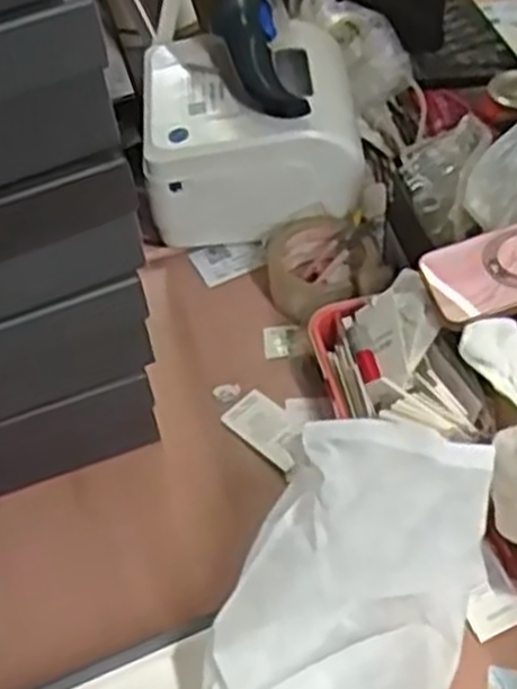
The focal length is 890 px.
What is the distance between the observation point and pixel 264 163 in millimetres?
785

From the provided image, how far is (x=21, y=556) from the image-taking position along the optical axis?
0.682 m

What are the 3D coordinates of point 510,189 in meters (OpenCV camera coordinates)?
(0.193, -0.118, 0.677)

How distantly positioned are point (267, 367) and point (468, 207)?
0.221 metres

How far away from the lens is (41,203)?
0.522 metres

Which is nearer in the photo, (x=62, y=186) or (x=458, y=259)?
(x=62, y=186)

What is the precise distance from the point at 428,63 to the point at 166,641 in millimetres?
661

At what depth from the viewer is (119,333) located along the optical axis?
63.3 centimetres

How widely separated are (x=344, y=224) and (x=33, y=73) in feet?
1.346

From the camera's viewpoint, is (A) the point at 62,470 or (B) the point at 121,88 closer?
(A) the point at 62,470

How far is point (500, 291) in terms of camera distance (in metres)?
0.643

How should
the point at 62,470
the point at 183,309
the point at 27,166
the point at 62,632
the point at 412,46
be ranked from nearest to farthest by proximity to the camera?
the point at 27,166
the point at 62,632
the point at 62,470
the point at 183,309
the point at 412,46

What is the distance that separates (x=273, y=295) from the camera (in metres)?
0.820

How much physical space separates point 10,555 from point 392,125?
1.915 ft

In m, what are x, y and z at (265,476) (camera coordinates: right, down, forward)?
(0.006, 0.104, 0.696)

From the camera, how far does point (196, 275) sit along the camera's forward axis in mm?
872

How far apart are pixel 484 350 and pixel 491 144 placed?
0.585 ft

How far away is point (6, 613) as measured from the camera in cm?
65.3

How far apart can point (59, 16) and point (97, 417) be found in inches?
12.58

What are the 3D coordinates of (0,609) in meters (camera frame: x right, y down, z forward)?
(-0.189, 0.194, 0.655)

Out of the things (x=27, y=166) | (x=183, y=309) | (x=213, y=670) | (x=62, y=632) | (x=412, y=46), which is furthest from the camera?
(x=412, y=46)

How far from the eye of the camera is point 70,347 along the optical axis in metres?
0.624

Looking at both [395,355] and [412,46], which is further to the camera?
[412,46]
